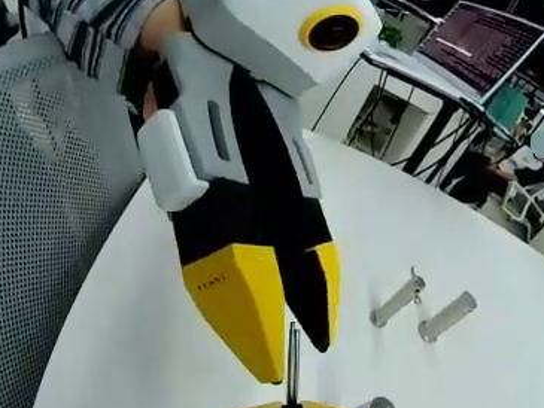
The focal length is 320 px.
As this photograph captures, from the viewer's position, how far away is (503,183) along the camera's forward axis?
1913 millimetres

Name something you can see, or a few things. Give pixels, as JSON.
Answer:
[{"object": "cotter pin", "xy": [289, 368]}]

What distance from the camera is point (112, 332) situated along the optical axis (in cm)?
17.9

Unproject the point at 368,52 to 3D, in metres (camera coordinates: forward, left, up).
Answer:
(0.457, -0.153, 0.253)

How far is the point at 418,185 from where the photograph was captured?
516 millimetres

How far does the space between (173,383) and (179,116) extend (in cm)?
16.0

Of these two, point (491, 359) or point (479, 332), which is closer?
point (491, 359)

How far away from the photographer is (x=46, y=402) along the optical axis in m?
0.13

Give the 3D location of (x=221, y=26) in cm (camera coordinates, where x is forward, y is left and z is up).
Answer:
(10.5, 1.9, 6.8)

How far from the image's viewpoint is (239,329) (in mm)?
96

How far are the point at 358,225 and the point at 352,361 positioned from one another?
17.3 centimetres

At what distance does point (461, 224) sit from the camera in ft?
1.58

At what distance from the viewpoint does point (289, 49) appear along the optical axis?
0.408ft

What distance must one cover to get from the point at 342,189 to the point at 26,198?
351 millimetres

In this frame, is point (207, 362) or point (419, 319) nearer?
point (207, 362)

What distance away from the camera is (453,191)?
2103mm

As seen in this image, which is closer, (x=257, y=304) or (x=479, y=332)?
(x=257, y=304)

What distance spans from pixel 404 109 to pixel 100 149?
2218 mm
